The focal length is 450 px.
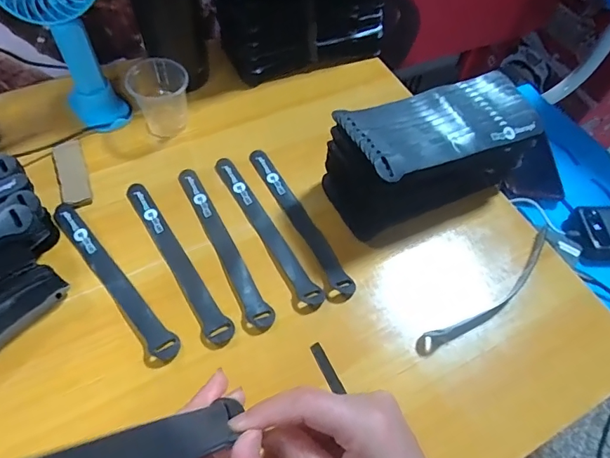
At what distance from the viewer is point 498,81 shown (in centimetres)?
48.3

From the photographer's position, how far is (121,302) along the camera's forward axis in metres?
0.41

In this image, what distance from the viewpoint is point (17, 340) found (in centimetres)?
38.7

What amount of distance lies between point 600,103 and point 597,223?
0.72 m

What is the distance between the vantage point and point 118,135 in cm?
53.7

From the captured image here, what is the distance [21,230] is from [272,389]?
260mm

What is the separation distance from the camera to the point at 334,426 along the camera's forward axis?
22.8 centimetres

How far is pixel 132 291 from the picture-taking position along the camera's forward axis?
0.42 meters

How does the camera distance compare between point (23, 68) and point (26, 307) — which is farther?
point (23, 68)

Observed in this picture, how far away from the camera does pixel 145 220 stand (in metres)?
0.47

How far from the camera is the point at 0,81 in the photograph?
0.59 meters

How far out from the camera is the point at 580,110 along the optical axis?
1190 millimetres

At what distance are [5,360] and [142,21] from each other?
1.258ft

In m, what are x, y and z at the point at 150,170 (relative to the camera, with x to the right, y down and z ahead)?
(-0.174, -0.066, 0.505)

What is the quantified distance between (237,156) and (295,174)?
7.1 cm

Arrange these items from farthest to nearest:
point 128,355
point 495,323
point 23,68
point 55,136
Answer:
point 23,68 > point 55,136 > point 495,323 > point 128,355

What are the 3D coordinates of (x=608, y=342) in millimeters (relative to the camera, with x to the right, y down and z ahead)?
(302, 113, 446)

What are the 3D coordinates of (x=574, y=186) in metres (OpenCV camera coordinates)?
(0.429, -0.068, 0.714)

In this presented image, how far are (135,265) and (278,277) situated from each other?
0.14 metres

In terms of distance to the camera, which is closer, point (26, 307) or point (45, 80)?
point (26, 307)

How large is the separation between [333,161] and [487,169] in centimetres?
17.2

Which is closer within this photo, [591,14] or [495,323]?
[495,323]

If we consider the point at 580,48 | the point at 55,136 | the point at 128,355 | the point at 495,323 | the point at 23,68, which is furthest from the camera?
the point at 580,48
